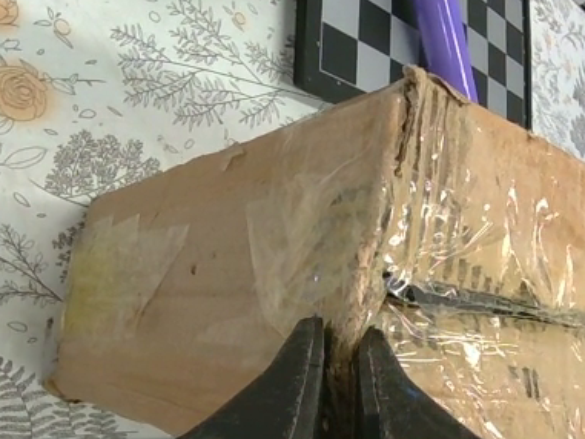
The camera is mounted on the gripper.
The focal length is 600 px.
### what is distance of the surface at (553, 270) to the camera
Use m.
0.179 m

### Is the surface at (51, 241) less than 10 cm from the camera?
no

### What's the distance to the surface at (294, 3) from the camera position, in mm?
432 mm

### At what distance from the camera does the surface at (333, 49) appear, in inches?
16.7 in

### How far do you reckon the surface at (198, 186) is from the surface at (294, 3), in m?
0.266 m

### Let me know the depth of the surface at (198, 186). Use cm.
20.7 cm

